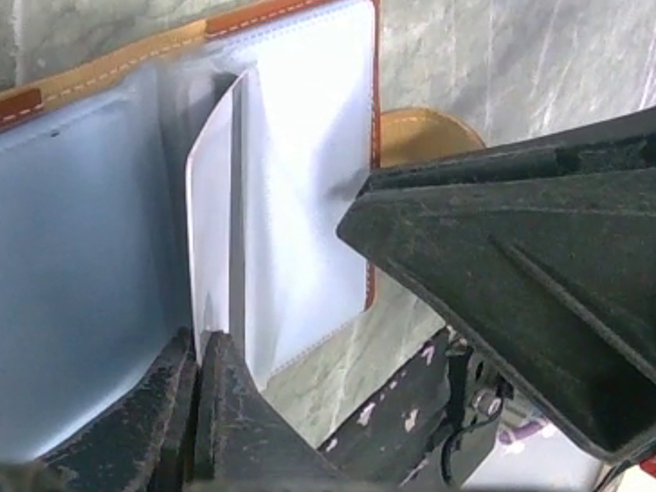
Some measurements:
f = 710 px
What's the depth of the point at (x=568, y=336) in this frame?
about 16.7 cm

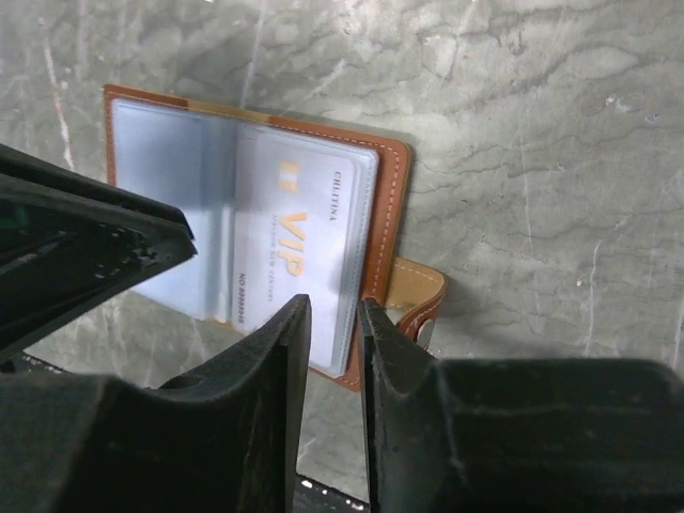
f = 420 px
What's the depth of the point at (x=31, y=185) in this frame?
about 12.2 cm

